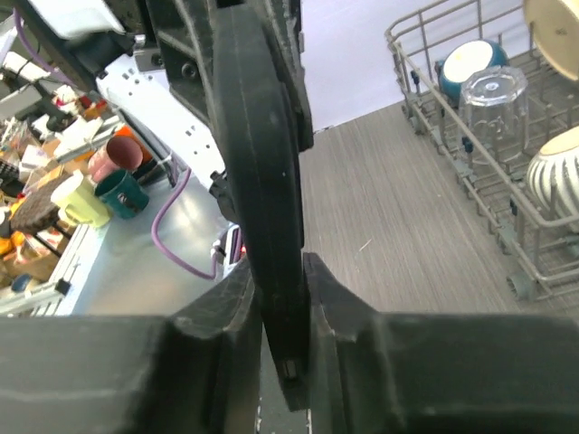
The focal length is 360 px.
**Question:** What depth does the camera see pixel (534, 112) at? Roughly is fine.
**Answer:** around 50 centimeters

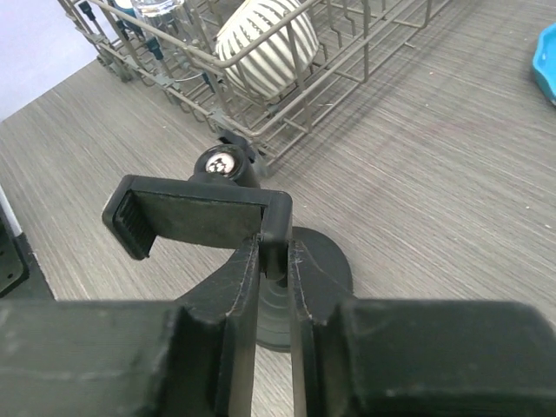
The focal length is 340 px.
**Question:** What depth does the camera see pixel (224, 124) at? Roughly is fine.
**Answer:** around 31 centimeters

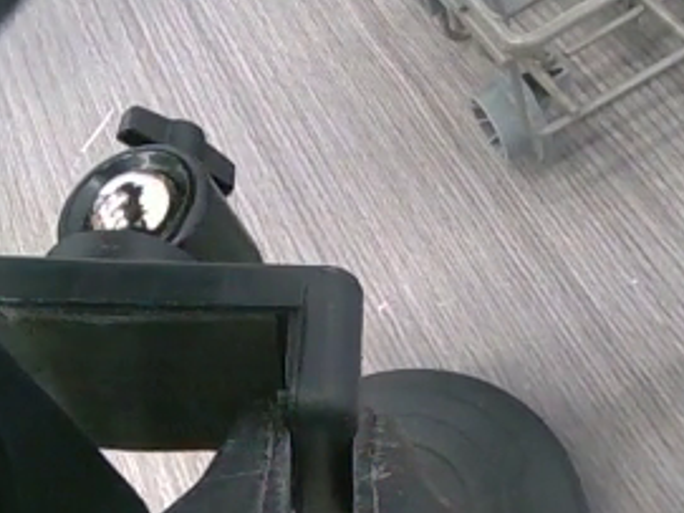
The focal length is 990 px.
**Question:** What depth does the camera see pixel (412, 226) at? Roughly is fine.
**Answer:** around 36 centimeters

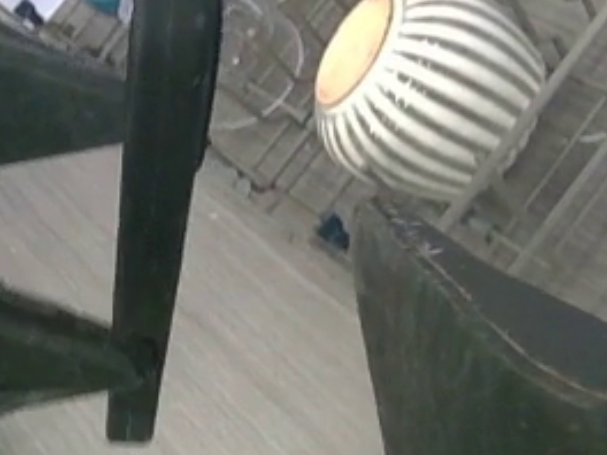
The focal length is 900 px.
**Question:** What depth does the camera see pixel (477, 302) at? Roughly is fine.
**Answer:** around 10 centimeters

